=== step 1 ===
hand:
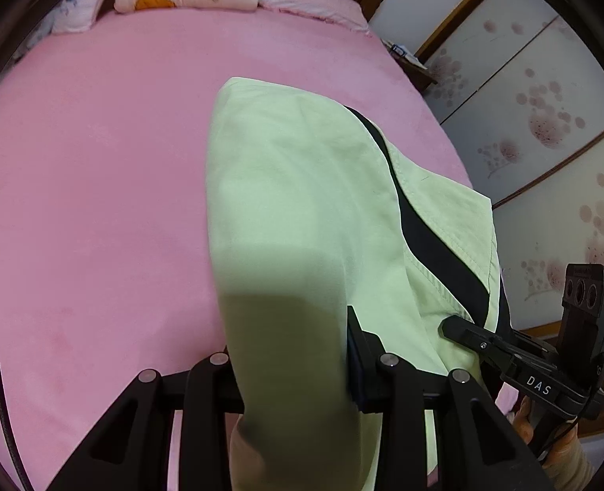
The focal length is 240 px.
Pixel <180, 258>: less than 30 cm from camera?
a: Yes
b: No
a: Yes

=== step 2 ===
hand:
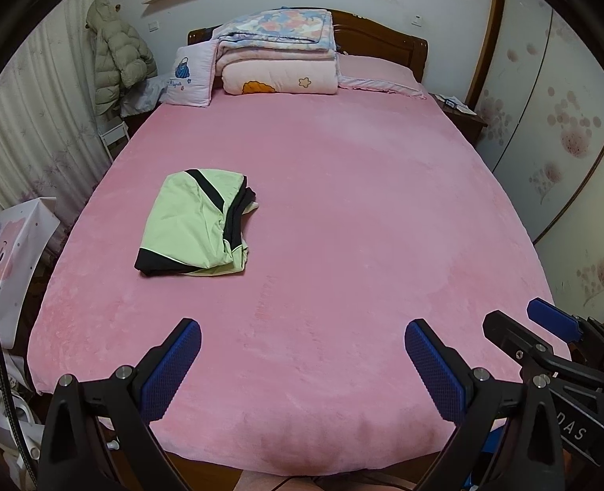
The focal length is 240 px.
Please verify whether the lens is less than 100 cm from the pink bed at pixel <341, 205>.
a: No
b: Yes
b: Yes

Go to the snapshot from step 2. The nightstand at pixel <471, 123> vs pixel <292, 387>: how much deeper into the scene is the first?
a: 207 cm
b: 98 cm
b: 98 cm

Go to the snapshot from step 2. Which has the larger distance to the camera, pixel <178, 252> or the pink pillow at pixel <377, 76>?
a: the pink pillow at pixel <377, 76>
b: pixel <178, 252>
a: the pink pillow at pixel <377, 76>

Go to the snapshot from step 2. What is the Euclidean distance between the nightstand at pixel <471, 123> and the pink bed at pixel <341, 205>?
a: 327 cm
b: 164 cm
b: 164 cm

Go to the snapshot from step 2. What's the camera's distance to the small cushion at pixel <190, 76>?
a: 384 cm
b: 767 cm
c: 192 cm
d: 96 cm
d: 96 cm

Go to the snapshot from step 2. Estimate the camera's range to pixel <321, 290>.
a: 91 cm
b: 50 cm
b: 50 cm

